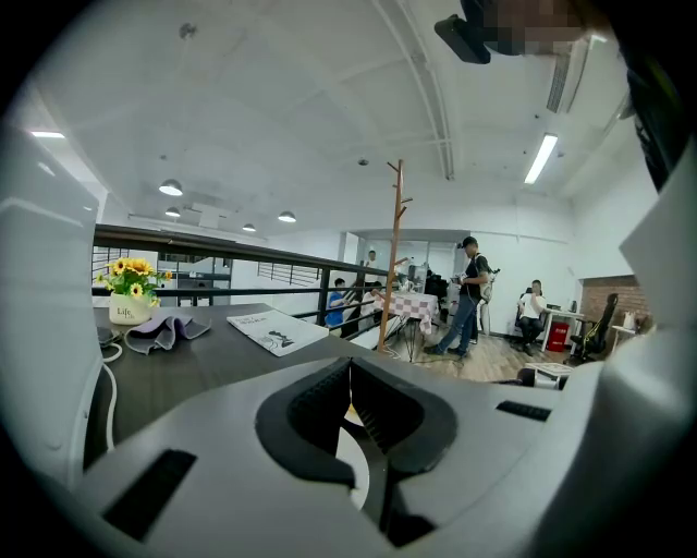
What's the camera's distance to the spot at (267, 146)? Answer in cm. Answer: Roughly 269 centimetres.
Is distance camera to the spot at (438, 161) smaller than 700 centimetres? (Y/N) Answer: Y.
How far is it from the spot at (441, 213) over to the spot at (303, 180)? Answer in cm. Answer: Roughly 366 centimetres.
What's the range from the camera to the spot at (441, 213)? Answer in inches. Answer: Roughly 131 inches.
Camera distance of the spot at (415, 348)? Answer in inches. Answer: Roughly 81 inches.
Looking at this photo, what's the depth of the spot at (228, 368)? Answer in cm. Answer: Roughly 24 centimetres.
